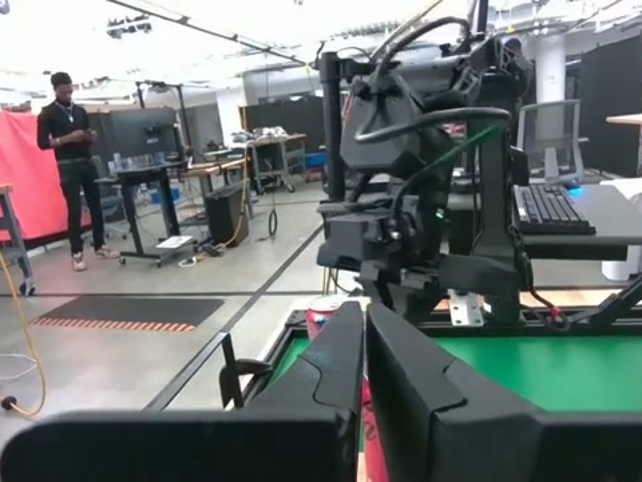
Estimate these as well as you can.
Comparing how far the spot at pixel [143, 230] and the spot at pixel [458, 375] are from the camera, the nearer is the spot at pixel [458, 375].
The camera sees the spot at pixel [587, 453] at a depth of 0.1 ft.
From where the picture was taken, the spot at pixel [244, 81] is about 18.5 ft away.
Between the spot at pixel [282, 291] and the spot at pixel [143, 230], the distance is 8.1 ft.
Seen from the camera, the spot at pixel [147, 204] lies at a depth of 17.0 ft.
